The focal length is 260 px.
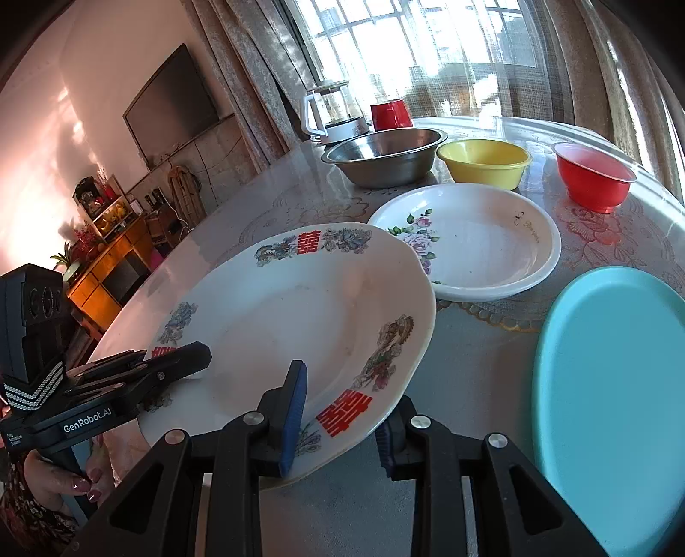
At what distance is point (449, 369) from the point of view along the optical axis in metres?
0.132

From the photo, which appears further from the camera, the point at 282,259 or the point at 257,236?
the point at 257,236

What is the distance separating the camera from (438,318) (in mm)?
157

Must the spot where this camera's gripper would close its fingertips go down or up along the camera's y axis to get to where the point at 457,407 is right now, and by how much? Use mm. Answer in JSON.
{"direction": "down", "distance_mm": 19}

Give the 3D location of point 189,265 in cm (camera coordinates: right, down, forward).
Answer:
(-22.3, -5.0, 35.1)

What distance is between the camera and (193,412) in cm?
13.5

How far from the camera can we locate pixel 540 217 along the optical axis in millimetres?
154

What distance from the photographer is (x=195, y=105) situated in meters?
1.089

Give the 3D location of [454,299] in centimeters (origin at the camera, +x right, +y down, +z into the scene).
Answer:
(6.6, 0.0, 13.8)

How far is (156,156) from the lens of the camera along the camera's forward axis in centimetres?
147.8

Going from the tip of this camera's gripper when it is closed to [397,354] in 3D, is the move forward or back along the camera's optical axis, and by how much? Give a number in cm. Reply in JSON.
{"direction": "back", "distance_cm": 2.8}

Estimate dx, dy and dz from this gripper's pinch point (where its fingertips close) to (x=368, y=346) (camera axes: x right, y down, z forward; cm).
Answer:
(1.5, -1.3, 0.1)

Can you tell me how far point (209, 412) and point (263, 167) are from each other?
1370 mm

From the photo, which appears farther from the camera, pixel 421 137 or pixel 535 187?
pixel 421 137

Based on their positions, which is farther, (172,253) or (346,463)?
(172,253)

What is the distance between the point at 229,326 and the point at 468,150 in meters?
0.342

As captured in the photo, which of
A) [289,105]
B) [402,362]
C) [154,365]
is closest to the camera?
[402,362]

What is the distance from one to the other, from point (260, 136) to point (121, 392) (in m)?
1.322

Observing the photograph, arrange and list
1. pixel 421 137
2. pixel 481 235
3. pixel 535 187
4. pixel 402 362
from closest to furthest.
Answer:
1. pixel 402 362
2. pixel 481 235
3. pixel 535 187
4. pixel 421 137

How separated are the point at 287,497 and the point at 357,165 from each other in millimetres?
319

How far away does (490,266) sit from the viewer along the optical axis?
6.54 inches

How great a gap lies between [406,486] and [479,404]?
54 mm

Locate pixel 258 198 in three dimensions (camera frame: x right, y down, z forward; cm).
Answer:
(-14.8, -19.0, 45.6)

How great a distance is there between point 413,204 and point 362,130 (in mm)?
477

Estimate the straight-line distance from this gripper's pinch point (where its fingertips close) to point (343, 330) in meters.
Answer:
0.032

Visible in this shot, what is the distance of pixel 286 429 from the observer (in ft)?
0.250

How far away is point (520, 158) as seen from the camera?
22.0 cm
